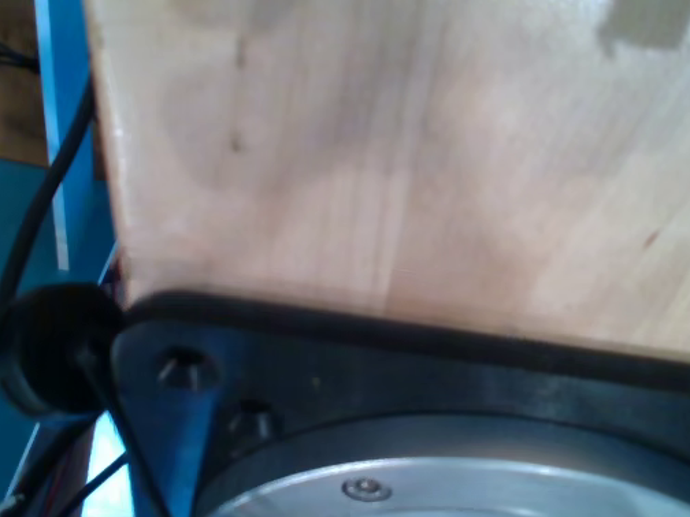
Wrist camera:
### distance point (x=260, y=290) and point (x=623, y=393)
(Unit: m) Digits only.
0.059

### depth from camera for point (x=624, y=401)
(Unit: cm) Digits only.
13.3

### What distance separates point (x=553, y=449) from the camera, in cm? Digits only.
13.4

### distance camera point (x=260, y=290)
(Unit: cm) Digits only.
13.0

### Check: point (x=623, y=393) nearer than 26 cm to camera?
yes

